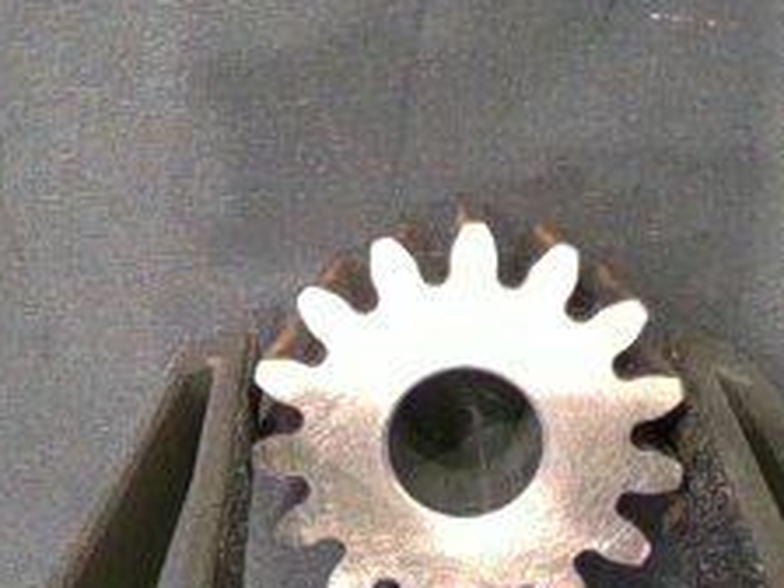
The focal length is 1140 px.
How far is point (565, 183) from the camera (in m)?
0.126
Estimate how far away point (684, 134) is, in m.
0.124
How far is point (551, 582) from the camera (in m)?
0.118
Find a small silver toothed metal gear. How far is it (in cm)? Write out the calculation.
Position in the image: (474, 358)
Opposite edges: (299, 430), (635, 430)
Size in pixels = 635 - 299 = 336 px
Real size ≈ 3.4 cm
Distance = focal length * real size / size in pixels = 1140 * 3.4 / 336 = 11.5 cm
